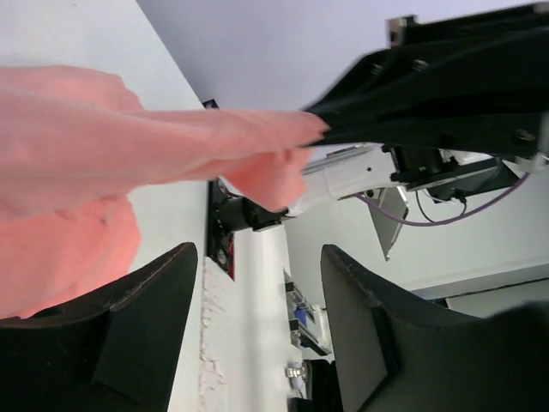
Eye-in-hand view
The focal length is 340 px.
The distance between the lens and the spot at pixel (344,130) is 176 mm.
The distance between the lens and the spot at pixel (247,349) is 630 mm.
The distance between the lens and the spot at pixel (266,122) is 169 mm.
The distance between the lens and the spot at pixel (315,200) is 547 mm.
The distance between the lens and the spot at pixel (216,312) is 541 mm.
